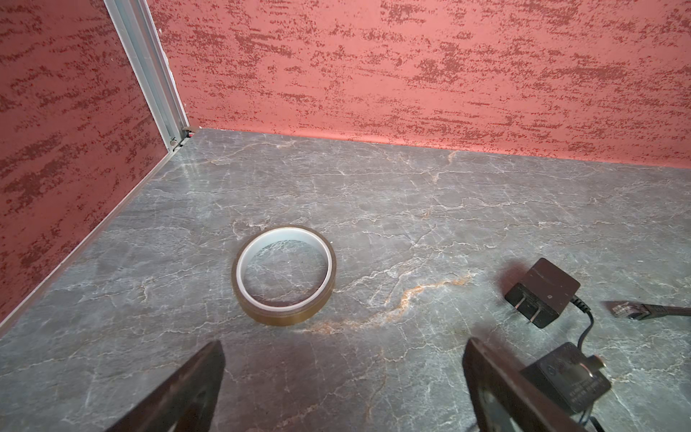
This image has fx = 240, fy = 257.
What is the projected distance from the fingertips to the black adapter at (541, 296) along the approach direction?
Answer:
Roughly 9.2 centimeters.
what's the side-to-side gap from the fingers to the black adapter at (541, 296)
Answer:
I'd say 17.0 centimeters right.
